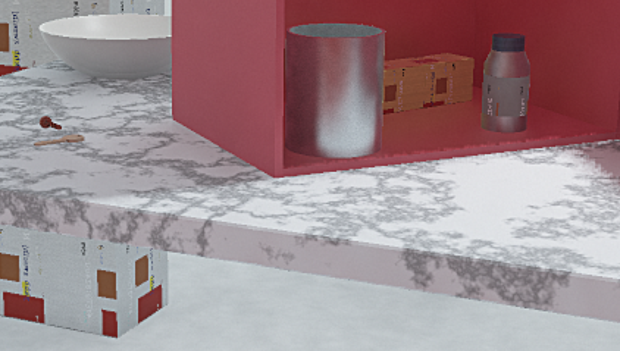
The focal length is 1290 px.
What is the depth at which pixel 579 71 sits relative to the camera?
1.25 meters

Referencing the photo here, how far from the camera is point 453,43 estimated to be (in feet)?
4.59

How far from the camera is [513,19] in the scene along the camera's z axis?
1342 mm

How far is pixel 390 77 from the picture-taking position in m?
1.27

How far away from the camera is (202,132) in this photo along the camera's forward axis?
47.44 inches

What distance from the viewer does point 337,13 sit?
4.355 ft

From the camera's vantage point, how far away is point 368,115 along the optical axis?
1.11 meters
